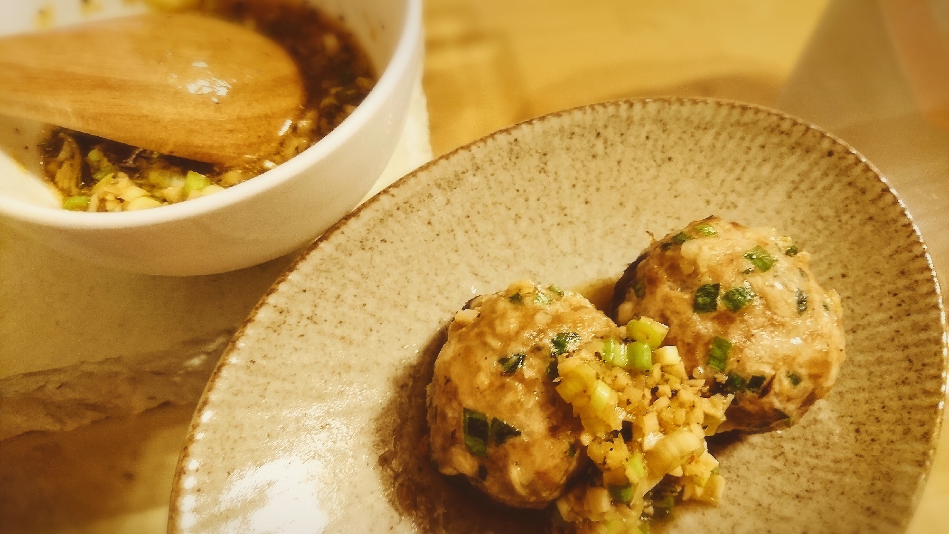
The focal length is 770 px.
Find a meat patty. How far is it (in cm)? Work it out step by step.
Position in the image: (741, 318)
Opposite edges: (652, 244), (827, 392)
Apparent span = sqrt((827 - 652)^2 + (392 - 244)^2) = 229 px
True span ≈ 5.3 cm
Depth = focal length * true span / apparent span = 770 * 5.3 / 229 = 17.8 cm
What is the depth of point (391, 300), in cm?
20.0
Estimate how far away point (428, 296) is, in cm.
20.4
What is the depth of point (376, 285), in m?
0.199
